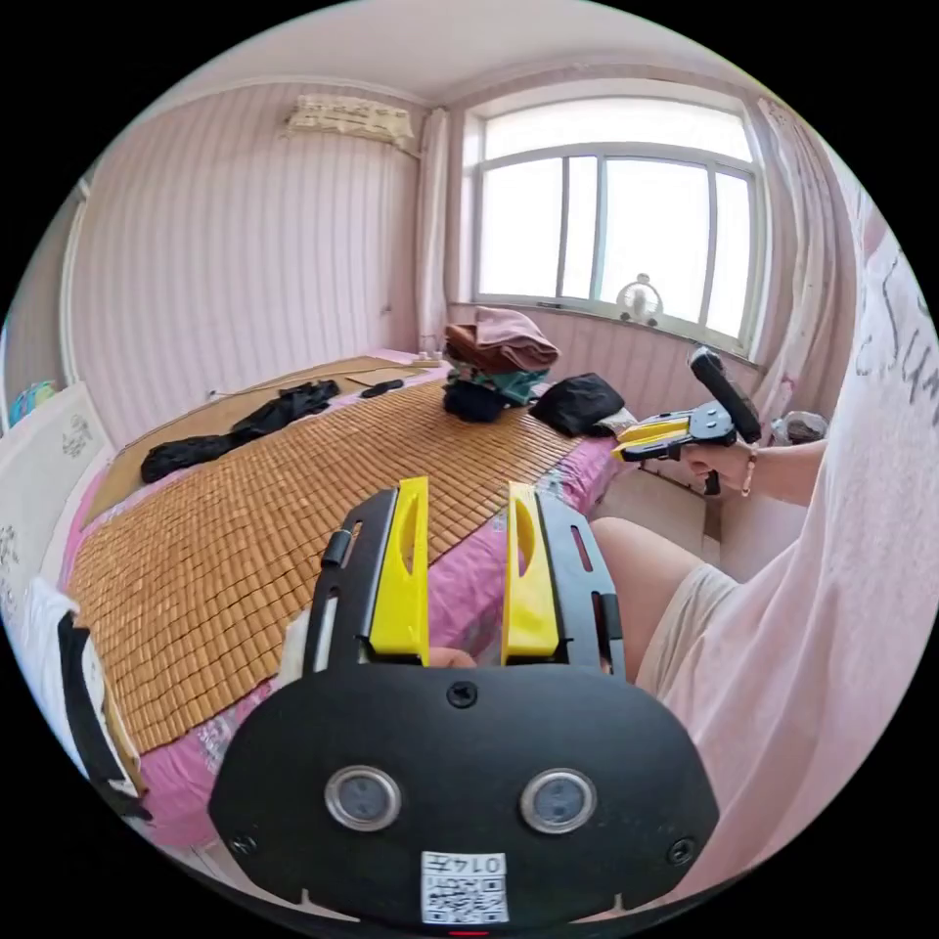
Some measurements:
**Would the dark garment at pixel (461, 399) turn out narrow enough for fingers spreading to 10 centimeters? Write 1 for yes and 0 for no.**
0

**Please state how far the dark garment at pixel (461, 399) has to travel left/right, up/down and forward/back, in directions relative to the camera, to get to the black garment at pixel (572, 406).**
Right by 44.4 centimeters, then down by 2.3 centimeters, then back by 2.1 centimeters.

